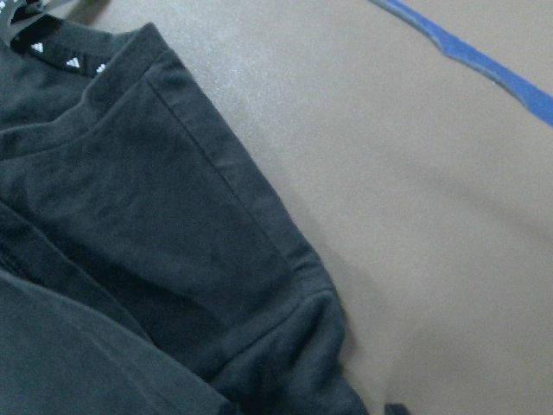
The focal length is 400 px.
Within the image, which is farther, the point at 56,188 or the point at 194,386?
the point at 56,188

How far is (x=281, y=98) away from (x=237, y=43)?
0.120ft

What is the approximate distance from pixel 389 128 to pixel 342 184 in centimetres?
3.1

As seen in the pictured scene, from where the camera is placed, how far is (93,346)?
15.8cm

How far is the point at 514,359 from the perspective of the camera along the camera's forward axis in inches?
5.61

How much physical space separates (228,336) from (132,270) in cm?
5.0

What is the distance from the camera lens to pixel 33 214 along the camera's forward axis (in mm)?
178

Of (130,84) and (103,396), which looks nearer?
(103,396)

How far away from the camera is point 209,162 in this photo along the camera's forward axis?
6.91 inches

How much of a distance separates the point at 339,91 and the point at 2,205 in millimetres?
157

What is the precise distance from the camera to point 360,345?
0.504ft

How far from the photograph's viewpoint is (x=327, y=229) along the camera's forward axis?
6.48 inches

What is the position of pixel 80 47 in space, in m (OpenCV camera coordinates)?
(-0.097, -0.078, 0.197)

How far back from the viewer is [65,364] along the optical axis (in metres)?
0.157

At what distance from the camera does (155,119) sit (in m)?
0.182

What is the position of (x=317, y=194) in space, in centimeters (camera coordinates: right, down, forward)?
(1.7, -0.5, 16.8)

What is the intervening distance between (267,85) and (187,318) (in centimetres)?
10.8

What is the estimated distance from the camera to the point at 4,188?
0.180 meters

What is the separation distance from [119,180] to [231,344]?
87 millimetres

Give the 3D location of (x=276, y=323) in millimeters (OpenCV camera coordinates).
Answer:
(-1, 45, 153)

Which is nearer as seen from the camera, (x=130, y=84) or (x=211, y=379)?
(x=211, y=379)
